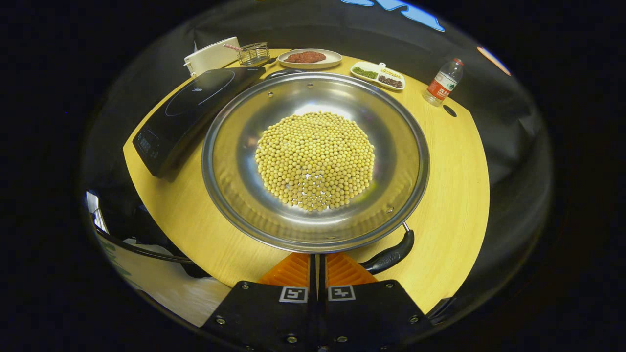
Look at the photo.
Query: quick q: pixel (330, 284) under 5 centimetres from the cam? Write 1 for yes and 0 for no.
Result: 0
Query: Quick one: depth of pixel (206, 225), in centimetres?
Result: 17.6 centimetres
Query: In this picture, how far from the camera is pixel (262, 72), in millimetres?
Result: 276 millimetres
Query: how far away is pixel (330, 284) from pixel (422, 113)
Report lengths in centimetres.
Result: 41.8 centimetres
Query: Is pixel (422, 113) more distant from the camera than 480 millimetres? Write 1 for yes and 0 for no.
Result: 0
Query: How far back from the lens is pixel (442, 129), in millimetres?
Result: 269 millimetres
